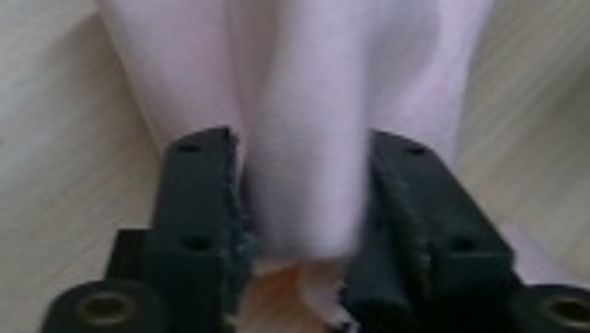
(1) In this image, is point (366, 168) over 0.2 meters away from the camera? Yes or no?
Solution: No
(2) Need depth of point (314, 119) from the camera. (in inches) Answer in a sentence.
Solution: The z-distance from the camera to point (314, 119) is 3.5 inches.
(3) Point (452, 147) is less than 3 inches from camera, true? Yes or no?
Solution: No
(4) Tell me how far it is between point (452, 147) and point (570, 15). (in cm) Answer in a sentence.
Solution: Measured in 3D, the distance from point (452, 147) to point (570, 15) is 10.4 centimeters.
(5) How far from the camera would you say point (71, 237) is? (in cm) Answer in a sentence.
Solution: Along the camera's viewing axis, point (71, 237) is 13.5 centimeters out.
